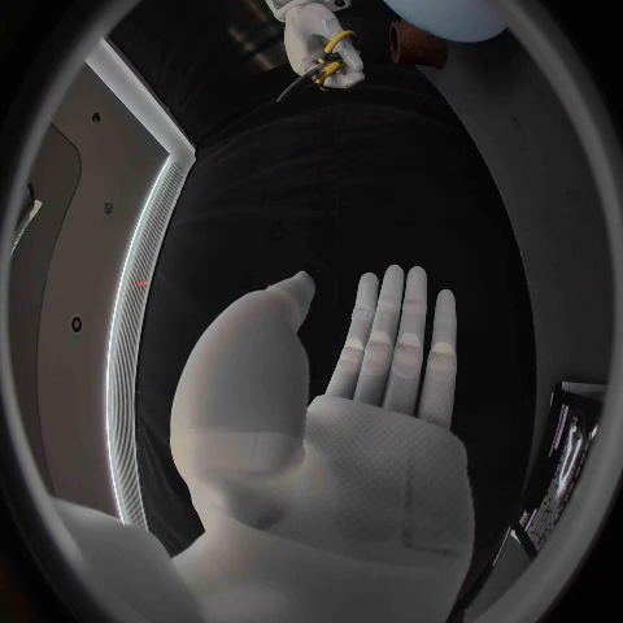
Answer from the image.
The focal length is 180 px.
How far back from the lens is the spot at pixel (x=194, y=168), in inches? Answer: 44.2 in
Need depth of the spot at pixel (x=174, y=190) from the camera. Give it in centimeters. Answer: 104.9 cm
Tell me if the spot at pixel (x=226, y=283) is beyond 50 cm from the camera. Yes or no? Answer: Yes
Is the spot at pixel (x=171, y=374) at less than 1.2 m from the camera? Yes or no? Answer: Yes
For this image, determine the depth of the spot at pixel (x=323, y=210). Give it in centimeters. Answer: 60.3 cm
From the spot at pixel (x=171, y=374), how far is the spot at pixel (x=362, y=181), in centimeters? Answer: 113.8 cm
